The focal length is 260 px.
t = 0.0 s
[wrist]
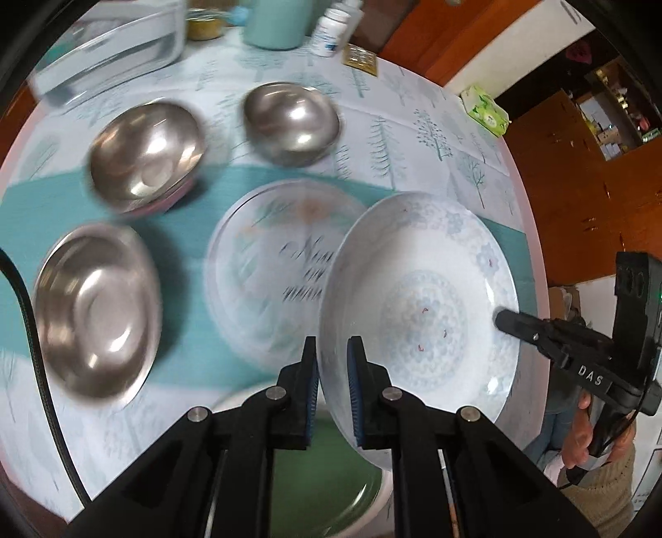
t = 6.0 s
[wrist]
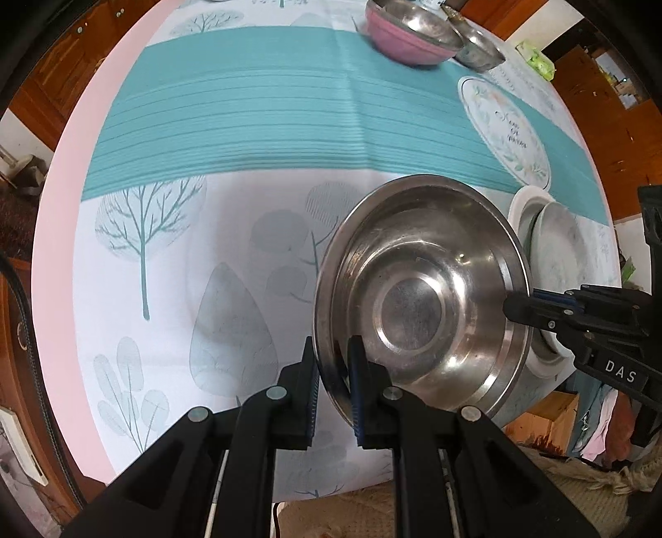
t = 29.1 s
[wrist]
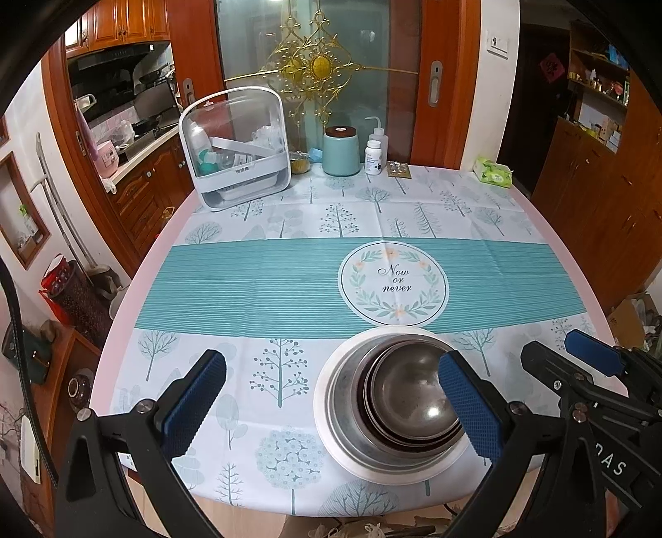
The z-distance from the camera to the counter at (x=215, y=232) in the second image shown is 6.0 inches.
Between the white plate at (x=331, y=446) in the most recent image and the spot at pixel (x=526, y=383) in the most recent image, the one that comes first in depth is the white plate at (x=331, y=446) in the most recent image.
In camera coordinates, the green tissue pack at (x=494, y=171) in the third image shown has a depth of 27.0 inches.
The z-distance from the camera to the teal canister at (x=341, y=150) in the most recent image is 25.2 inches.
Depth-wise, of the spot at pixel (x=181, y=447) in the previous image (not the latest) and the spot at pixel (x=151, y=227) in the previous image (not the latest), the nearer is the spot at pixel (x=181, y=447) in the previous image (not the latest).
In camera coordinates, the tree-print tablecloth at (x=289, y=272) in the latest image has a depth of 18.3 inches.
